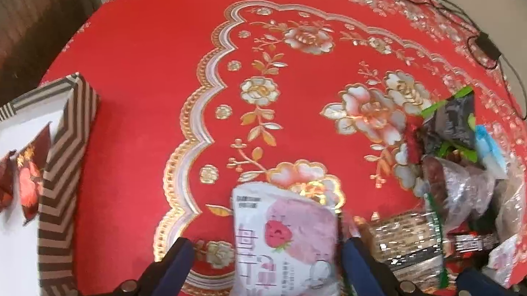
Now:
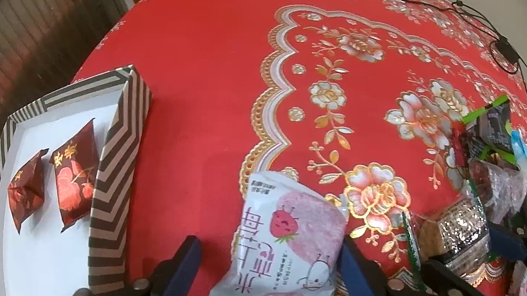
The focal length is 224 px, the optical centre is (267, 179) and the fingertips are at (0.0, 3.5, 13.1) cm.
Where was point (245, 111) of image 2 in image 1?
[176, 111]
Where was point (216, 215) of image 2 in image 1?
[142, 210]
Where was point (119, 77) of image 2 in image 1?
[70, 83]
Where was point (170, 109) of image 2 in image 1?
[113, 111]
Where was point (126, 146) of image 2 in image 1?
[71, 148]
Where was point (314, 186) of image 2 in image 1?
[233, 184]
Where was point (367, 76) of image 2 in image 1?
[308, 69]
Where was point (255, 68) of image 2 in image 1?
[193, 67]
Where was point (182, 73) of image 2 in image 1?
[127, 75]
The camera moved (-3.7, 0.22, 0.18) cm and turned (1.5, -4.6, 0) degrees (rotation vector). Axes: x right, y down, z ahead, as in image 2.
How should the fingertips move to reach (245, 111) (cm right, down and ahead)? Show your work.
In image 1: (176, 111)
Lens distortion: too large to triangulate
Estimated depth ≈ 14.5 cm
Right of the camera ≈ -1.5 cm
Down from the camera ≈ -4.6 cm
From the fingertips = (right, down, depth) - fingertips = (-1.5, -4.6, 14.5) - (0.0, 3.5, 13.1) = (-1.5, -8.1, 1.4) cm
Would closing now pinch that exact spot? no
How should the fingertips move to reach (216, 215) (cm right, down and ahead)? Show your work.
In image 1: (142, 210)
Lens distortion: too large to triangulate
Estimated depth ≈ 12.4 cm
Right of the camera = (x - centre x) × depth / focal length = (216 - 267) × 12.4 / 224 = -2.8 cm
Down from the camera = (y - centre y) × depth / focal length = (215 - 179) × 12.4 / 224 = 2.0 cm
From the fingertips = (right, down, depth) - fingertips = (-2.8, 2.0, 12.4) - (0.0, 3.5, 13.1) = (-2.8, -1.5, -0.7) cm
Would closing now pinch that exact spot? maybe
